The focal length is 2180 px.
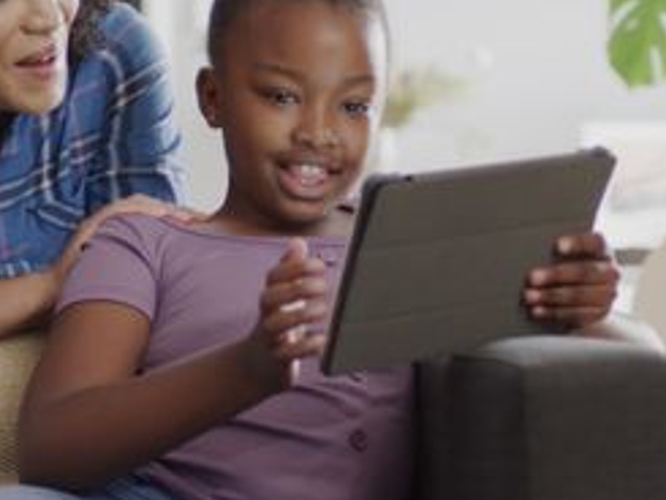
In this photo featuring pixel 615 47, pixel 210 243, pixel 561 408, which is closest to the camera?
pixel 561 408

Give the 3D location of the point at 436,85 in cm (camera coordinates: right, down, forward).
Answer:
(24, -38, 511)

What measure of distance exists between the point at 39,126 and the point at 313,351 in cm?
57

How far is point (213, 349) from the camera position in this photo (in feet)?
4.95

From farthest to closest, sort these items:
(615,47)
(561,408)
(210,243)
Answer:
(615,47) → (210,243) → (561,408)

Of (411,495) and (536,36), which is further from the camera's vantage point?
(536,36)

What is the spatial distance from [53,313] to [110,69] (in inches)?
10.7

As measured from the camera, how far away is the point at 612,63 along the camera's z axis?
15.6 feet

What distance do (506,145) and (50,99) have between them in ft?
11.5

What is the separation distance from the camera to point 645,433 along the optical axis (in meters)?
1.48

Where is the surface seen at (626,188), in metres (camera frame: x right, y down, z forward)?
(0.67, -0.14, 5.05)

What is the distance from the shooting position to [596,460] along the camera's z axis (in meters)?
1.47

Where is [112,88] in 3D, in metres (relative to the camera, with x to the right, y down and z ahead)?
(-0.20, -0.15, 1.96)

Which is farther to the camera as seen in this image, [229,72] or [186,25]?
[186,25]

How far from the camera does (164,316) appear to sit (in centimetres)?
170

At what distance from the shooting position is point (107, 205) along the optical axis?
1.91 m

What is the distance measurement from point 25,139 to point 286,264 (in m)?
0.57

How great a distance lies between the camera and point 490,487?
1479 millimetres

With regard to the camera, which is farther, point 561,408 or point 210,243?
point 210,243

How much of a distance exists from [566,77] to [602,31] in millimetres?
142

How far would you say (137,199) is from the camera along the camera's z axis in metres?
1.83

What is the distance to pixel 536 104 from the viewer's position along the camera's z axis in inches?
208

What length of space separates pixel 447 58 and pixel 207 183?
0.65 meters
